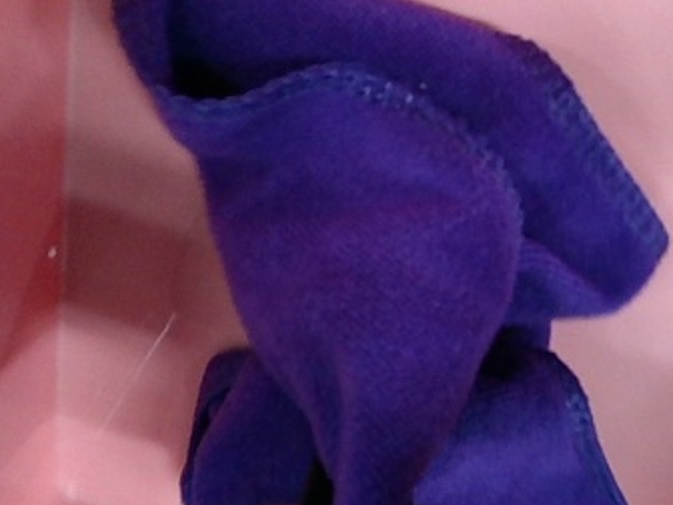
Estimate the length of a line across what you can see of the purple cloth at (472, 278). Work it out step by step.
True size: about 8.8 cm
Edge pixels: (239, 312), (663, 251)
Size in the image = sqrt((663 - 239)^2 + (312 - 251)^2) = 428 px
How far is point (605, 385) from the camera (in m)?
0.196
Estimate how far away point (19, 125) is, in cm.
15.4
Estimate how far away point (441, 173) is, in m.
0.136
